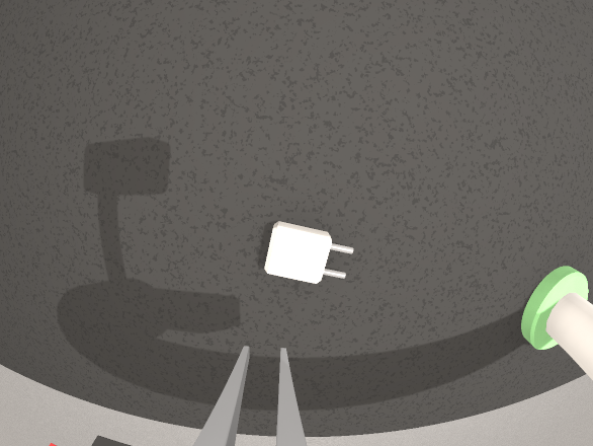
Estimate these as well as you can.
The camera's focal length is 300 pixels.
[request] Now find how far pixel (416, 319) is from pixel (69, 18). In inches, please. Just the number.
[reply] 15.3
[request] Now find how far pixel (264, 172) is from the plug at (301, 252). In inches, please. Just the number.
[reply] 2.3
[request] Now find how far pixel (201, 381) is from pixel (540, 404). In inches, please. Just the number.
[reply] 89.4
[request] Now find how far pixel (177, 328) is from pixel (59, 142). In inches, please. Just the number.
[reply] 7.4
